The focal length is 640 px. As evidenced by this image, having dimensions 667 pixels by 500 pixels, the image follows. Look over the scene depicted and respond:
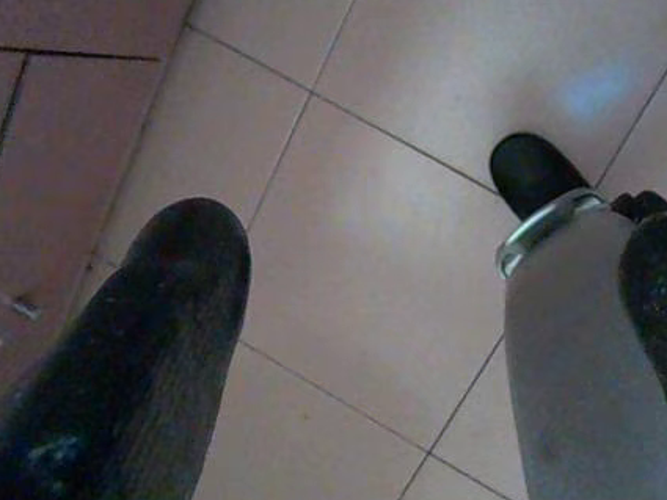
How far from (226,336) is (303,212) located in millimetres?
605

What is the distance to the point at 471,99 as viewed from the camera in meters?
0.608

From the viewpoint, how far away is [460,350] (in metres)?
0.678

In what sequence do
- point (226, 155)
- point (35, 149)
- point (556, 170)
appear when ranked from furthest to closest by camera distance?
point (226, 155)
point (556, 170)
point (35, 149)

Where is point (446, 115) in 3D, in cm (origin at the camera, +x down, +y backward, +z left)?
(-13.5, -62.0, -11.4)

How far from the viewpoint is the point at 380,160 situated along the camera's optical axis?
2.145ft

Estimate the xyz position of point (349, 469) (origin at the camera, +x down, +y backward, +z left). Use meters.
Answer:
(0.261, -0.768, -0.020)

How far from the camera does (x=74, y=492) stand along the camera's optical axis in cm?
5.8

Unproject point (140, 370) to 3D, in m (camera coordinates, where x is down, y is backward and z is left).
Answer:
(0.012, -0.066, 0.019)

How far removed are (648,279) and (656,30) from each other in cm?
55.6

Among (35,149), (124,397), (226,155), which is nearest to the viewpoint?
(124,397)

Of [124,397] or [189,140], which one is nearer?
[124,397]

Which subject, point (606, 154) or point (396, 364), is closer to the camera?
point (606, 154)

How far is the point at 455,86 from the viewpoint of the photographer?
0.609 meters

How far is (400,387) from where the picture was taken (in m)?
0.713

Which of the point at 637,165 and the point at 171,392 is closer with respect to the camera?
the point at 171,392

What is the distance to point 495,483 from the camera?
2.343 ft

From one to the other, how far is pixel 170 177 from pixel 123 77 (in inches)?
6.20

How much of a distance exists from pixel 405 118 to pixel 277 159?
14.8 cm

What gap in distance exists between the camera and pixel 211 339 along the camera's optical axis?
0.275 feet

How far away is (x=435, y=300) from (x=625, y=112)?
0.272 m

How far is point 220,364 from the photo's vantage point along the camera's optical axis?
0.092 m
